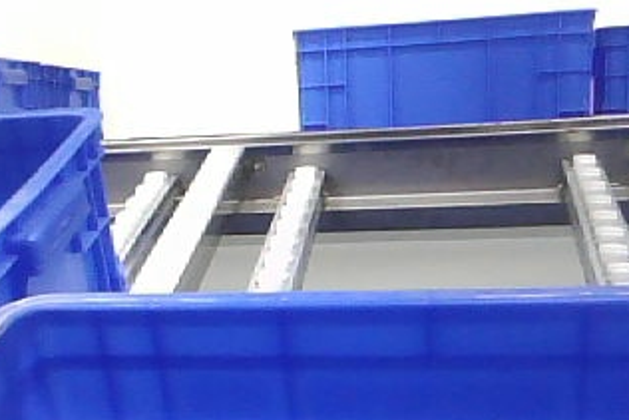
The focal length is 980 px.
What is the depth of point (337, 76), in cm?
148.5
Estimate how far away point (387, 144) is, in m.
1.12
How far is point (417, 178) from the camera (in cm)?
112.7
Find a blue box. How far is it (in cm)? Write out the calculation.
Location: (520, 66)
Opposite edges: (298, 82), (590, 62)
Size in pixels = √((590 − 298)² + (82 − 62)²) = 293 px
Actual size ≈ 42.2 cm
Distance = focal length × actual size / size in pixels = 980 × 42.2 / 293 = 141.1 cm
